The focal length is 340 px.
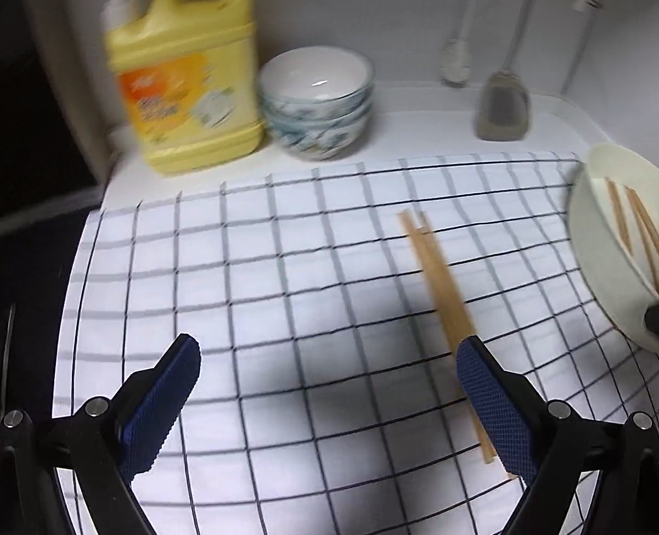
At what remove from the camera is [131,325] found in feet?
0.801

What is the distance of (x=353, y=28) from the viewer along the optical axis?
12.74 inches

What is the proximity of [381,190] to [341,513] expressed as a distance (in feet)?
0.941

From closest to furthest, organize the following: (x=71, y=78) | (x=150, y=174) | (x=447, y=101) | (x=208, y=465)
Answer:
(x=208, y=465) < (x=71, y=78) < (x=150, y=174) < (x=447, y=101)

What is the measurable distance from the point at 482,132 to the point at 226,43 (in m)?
0.337

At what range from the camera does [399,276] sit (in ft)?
0.933

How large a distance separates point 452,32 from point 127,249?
46.7 cm

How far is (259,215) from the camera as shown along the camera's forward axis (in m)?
0.307

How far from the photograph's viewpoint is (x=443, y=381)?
9.28 inches

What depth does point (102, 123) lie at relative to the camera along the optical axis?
0.325m

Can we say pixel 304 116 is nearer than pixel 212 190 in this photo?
Yes

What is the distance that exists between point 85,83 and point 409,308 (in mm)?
427

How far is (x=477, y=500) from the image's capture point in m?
0.183

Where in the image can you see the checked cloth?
(273,274)

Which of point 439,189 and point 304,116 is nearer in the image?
point 304,116

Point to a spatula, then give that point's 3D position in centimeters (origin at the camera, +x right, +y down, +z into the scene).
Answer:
[504, 103], at (22.9, -20.9, 35.7)

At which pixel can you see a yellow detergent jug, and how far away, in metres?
(185, 65), 0.240 metres

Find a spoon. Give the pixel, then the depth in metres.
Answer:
[457, 60], 0.364 metres

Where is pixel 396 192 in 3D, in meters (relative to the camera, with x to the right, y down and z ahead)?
(0.068, -0.076, 0.330)

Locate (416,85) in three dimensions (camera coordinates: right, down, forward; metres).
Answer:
(0.122, -0.250, 0.406)

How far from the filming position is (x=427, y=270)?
0.940ft
